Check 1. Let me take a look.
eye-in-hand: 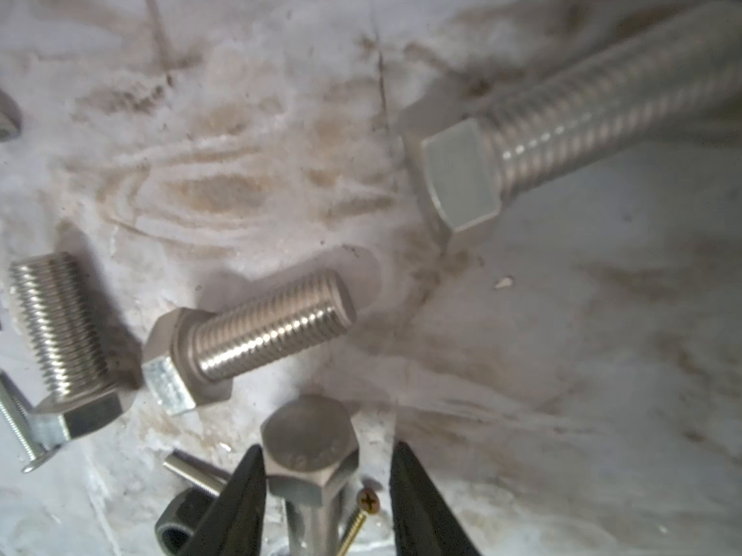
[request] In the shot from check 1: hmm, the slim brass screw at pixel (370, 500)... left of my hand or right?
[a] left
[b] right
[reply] b
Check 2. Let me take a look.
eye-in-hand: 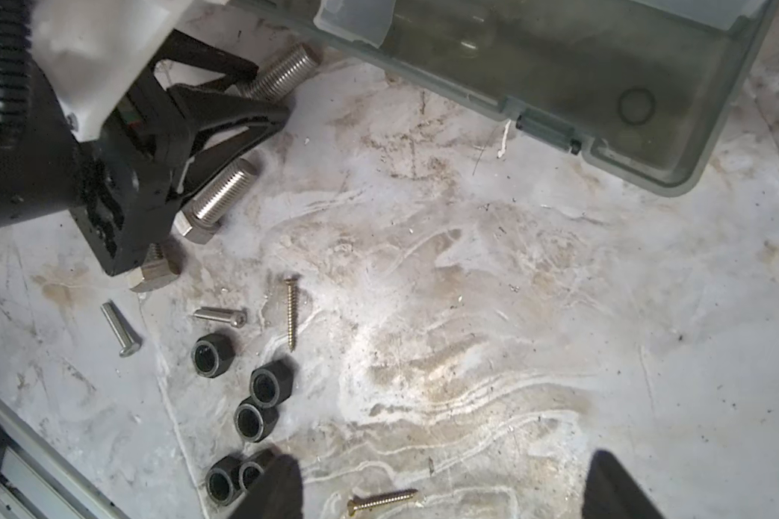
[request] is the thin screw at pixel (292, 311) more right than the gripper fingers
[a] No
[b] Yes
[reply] a
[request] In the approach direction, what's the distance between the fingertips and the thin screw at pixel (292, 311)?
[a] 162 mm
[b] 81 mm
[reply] a
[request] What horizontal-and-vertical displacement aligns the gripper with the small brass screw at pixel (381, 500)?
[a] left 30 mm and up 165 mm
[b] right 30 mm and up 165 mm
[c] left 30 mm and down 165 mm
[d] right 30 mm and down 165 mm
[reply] c
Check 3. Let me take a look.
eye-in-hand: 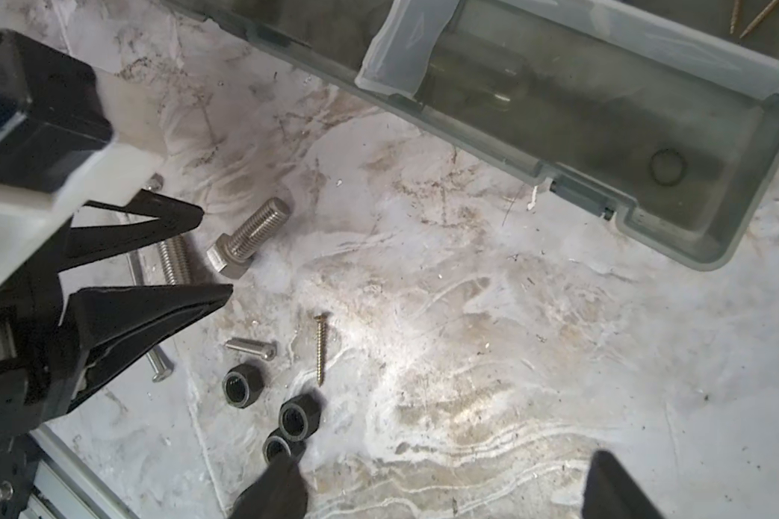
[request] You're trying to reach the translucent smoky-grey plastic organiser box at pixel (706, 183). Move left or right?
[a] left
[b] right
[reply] b
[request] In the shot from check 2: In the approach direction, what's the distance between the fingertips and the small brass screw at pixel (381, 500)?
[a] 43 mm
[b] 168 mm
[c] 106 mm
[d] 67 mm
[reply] c
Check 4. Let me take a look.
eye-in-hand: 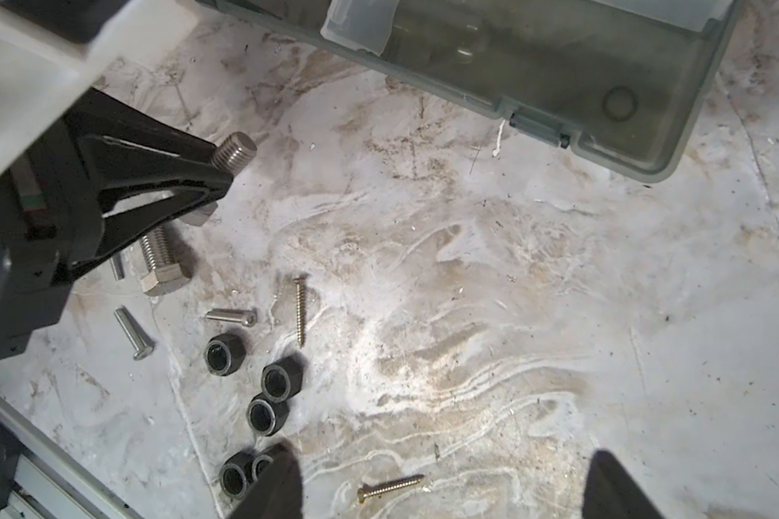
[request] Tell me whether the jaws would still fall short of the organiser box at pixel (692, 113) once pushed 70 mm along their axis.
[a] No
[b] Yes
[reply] b
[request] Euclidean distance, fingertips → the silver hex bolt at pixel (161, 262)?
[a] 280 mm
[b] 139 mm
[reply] a
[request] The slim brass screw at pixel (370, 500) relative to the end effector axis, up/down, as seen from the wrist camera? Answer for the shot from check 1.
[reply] Down 15 mm.
